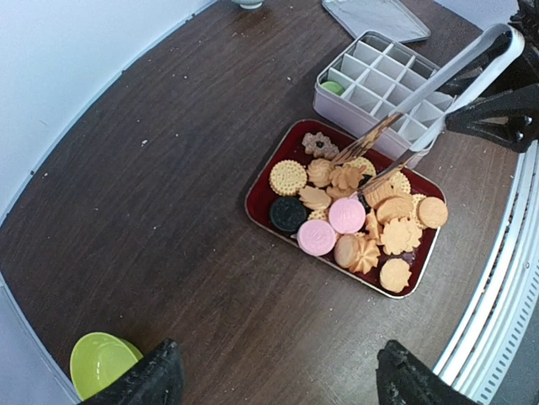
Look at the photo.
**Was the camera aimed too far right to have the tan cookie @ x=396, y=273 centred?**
no

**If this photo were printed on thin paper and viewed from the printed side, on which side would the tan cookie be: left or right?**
right

